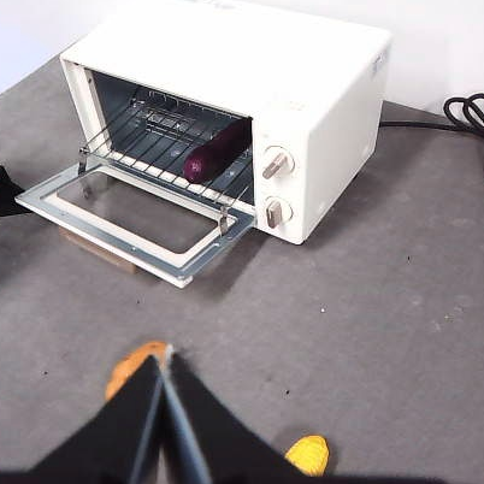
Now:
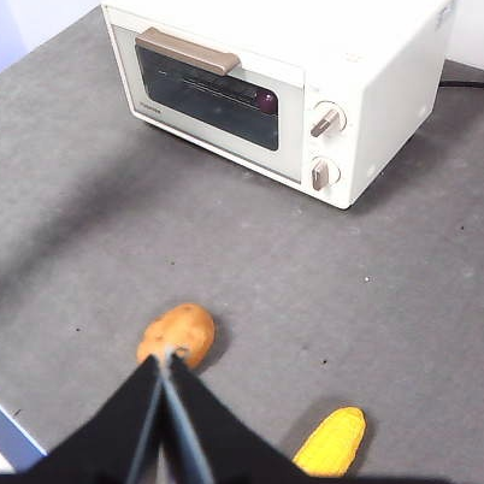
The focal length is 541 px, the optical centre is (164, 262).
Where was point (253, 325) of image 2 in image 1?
[218, 360]
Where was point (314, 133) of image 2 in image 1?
[266, 175]
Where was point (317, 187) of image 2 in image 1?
[272, 224]
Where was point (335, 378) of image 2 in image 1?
[298, 408]
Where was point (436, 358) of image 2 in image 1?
[391, 383]
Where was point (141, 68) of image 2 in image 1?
[100, 114]
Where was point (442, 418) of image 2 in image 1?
[400, 441]
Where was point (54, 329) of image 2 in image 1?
[22, 373]
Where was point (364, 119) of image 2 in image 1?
[310, 161]
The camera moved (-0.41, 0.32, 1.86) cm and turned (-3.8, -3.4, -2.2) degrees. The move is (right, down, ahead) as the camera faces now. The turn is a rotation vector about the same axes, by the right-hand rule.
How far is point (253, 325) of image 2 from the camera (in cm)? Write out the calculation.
Match in image 1: (218, 360)
Lens distortion: small
Without the rotation = (218, 360) rotated by (3.8, 3.4, 2.2) degrees = (247, 327)
Disparity in x = 247 − 253 = -6 px, too small to triangulate
Depth ≈ 59.8 cm
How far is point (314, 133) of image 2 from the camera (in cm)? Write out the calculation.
Match in image 1: (266, 175)
Lens distortion: small
Without the rotation = (266, 175) rotated by (3.8, 3.4, 2.2) degrees = (305, 141)
Disparity in x = 305 − 314 = -9 px, too small to triangulate
Depth ≈ 55.6 cm
